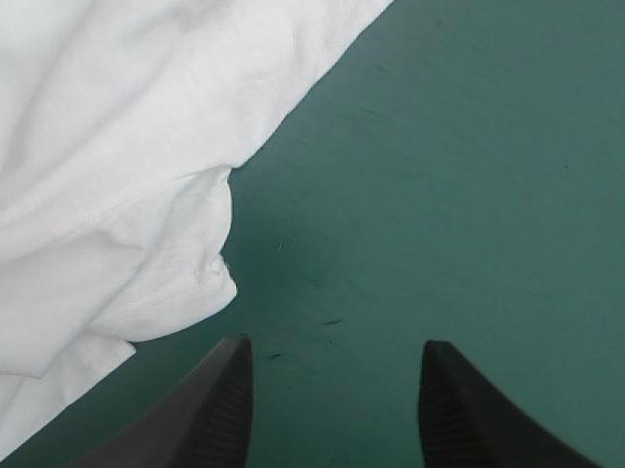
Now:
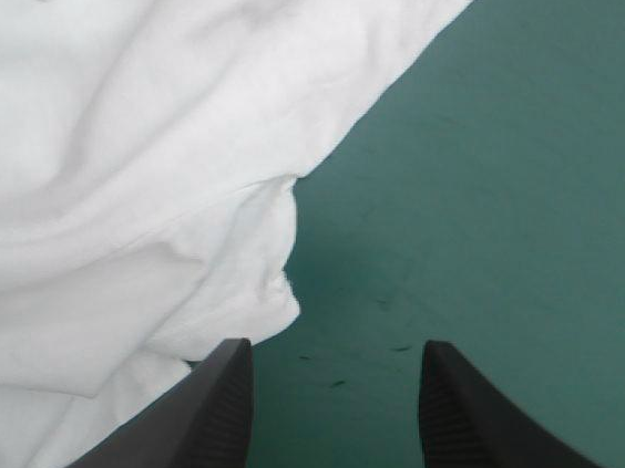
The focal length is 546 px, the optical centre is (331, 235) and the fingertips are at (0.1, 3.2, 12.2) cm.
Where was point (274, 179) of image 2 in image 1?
[209, 170]
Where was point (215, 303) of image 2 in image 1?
[155, 286]
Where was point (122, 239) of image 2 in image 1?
[63, 229]
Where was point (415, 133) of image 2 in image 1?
[341, 124]
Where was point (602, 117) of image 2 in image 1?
[512, 108]
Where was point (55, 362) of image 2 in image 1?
[3, 347]
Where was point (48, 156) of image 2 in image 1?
out of view
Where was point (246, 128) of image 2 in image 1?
[181, 123]
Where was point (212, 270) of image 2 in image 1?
[151, 256]
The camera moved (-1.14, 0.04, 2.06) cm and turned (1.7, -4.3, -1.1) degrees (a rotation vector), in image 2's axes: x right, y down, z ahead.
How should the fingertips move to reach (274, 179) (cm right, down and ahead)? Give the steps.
In image 1: (209, 170)
Lens distortion: small
Corrected for the turn = (209, 170) rotated by (-1.7, 4.3, 1.1) degrees = (253, 185)
Disparity in x = 253 − 274 = -21 px
Pixels from centre = 253 − 331 = -78 px
Depth = (focal length × move right − pixels from centre × move ahead) / disparity = (546 × (-1.14) − (-78) × 2.06) / (-21) = (-622.44 − (-160.68)) / (-21) = -461.76 / (-21) = 22.0 cm
Right of the camera = (x − centre x) × depth / focal length = (274 − 331) × 22.0 / 546 = -2.3 cm
Down from the camera = (y − centre y) × depth / focal length = (179 − 235) × 22.0 / 546 = -2.3 cm
From the fingertips = (right, down, depth) − fingertips = (-2.3, -2.3, 22.0) − (0.1, 3.2, 12.2) = (-2.4, -5.5, 9.8) cm
Would the fingertips close on that exact spot? no
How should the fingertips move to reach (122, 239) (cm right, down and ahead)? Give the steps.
In image 1: (63, 229)
Lens distortion: small, but the shift is too small to rely on once the turn is undone
Depth ≈ 21.1 cm
Right of the camera = (x − centre x) × depth / focal length = (122 − 331) × 21.1 / 546 = -8.1 cm
Down from the camera = (y − centre y) × depth / focal length = (239 − 235) × 21.1 / 546 = 0.2 cm
From the fingertips = (right, down, depth) − fingertips = (-8.1, 0.2, 21.1) − (0.1, 3.2, 12.2) = (-8.2, -3.0, 8.9) cm
Would the fingertips close on that exact spot? no
